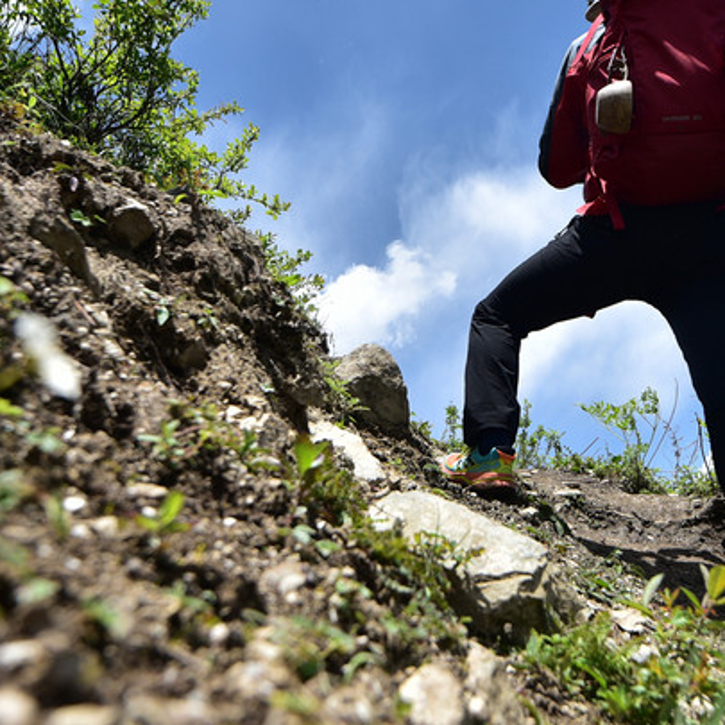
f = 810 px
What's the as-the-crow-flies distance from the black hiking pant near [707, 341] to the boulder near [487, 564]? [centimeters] 95.3 cm
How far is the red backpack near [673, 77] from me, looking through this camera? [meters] 1.915 m
